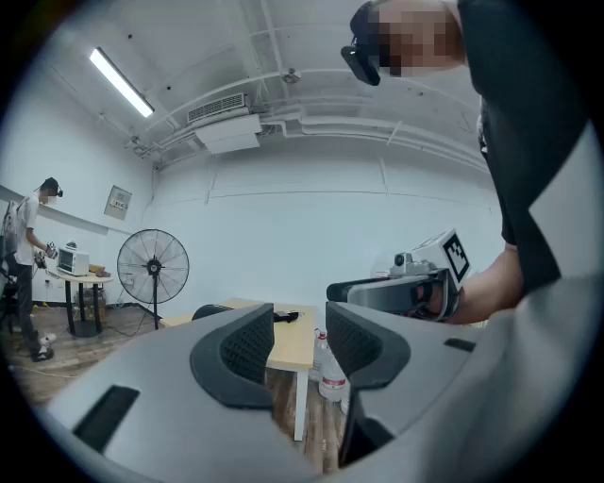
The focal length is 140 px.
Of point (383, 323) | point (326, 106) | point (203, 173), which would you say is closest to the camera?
point (383, 323)

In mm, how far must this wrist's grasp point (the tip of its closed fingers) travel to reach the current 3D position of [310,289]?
1644

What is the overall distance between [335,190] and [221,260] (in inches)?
73.62

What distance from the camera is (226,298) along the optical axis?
67.71 inches

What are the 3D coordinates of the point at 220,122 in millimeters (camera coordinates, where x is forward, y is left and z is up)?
(1476, 1099, 1592)

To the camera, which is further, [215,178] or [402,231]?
[215,178]

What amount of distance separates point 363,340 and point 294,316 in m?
1.261

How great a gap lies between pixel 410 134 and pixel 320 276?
2364 mm

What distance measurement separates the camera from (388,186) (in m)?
1.806

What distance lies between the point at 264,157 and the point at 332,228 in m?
1.603

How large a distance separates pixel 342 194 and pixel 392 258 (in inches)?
41.69

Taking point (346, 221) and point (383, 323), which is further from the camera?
point (346, 221)

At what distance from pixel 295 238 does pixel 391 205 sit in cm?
139.1

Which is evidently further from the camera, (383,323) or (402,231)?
(402,231)

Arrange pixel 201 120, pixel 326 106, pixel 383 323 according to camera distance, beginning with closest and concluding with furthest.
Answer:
pixel 383 323 → pixel 201 120 → pixel 326 106

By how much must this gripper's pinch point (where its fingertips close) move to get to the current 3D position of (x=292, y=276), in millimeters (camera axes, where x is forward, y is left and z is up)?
(1590, 110, -427)

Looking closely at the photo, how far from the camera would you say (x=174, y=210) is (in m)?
2.125

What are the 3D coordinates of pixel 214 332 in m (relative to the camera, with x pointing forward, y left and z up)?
(0.062, 0.047, -0.052)

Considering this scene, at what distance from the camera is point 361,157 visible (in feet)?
6.367

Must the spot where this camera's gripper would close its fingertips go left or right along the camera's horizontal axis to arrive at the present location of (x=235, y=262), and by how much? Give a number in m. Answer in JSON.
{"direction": "left", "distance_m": 0.885}

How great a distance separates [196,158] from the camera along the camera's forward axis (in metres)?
2.324

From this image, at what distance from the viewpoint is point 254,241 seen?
1840 mm

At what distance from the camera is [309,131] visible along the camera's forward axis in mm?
1592

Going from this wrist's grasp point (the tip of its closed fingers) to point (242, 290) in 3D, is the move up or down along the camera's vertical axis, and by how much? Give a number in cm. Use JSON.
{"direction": "down", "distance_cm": 63.5}

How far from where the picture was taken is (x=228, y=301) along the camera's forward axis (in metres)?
1.480

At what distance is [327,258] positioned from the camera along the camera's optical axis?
5.576 feet

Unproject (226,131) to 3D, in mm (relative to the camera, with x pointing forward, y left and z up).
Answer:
(1609, 1058, 1516)
